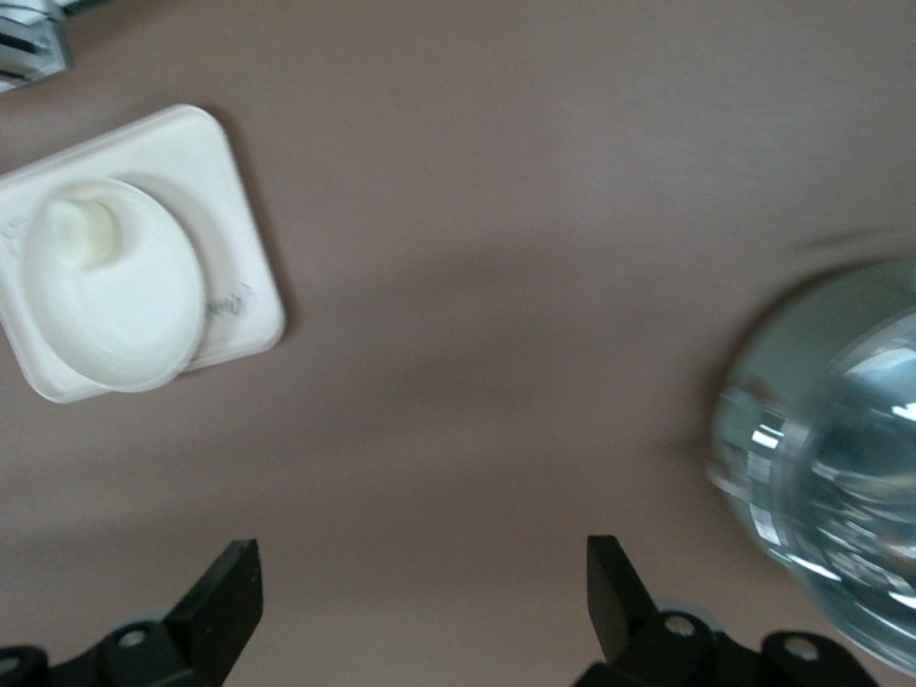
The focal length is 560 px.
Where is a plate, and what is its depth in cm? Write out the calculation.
Location: (112, 275)
Edges: (65, 187), (163, 384)
Span in pixels = √((163 - 65)² + (384 - 187)²) = 220 px
Actual span ≈ 19.8 cm
Distance from the camera = focal length · actual span / span in pixels = 560 · 19.8 / 220 = 50.4 cm
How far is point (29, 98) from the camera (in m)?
0.500
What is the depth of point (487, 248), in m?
0.454
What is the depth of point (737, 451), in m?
0.379
